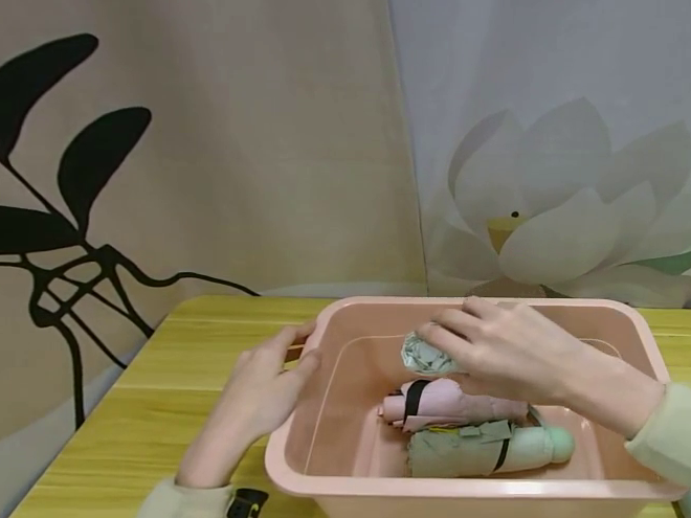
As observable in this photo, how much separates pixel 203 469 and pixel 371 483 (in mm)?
116

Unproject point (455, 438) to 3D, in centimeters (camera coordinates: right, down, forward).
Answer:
(10.7, 19.9, 47.9)

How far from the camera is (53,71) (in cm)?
60.3

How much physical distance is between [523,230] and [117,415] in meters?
0.545

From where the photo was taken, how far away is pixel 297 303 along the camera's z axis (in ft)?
2.663

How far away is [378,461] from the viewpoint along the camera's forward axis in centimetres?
52.1

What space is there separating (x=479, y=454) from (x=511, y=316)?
22.2 centimetres

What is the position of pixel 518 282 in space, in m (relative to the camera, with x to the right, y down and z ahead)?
(0.243, 0.035, 0.683)

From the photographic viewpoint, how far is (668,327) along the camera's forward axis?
0.630 meters

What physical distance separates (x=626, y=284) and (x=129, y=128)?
0.657 metres

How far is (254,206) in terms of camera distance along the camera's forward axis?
692mm

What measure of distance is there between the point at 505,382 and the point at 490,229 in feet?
1.163

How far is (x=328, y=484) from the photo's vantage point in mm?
357

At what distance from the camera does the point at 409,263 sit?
0.704m

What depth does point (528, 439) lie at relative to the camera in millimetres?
466

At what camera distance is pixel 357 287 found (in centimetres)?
76.5

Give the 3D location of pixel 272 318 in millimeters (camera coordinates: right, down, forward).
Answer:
(-104, 99, 794)
